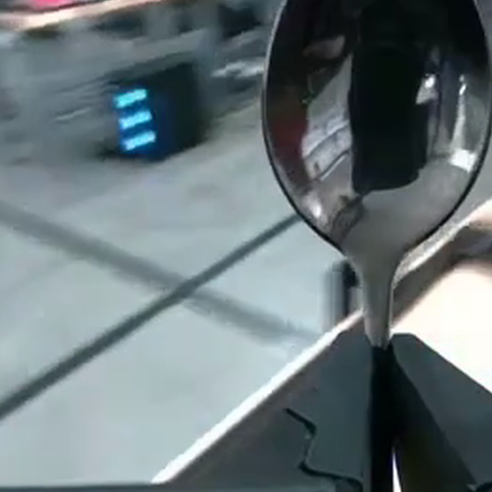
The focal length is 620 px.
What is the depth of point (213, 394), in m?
1.806
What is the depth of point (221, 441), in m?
0.516
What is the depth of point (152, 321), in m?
2.143
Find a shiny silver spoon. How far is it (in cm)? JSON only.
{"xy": [378, 90], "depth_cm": 10.3}
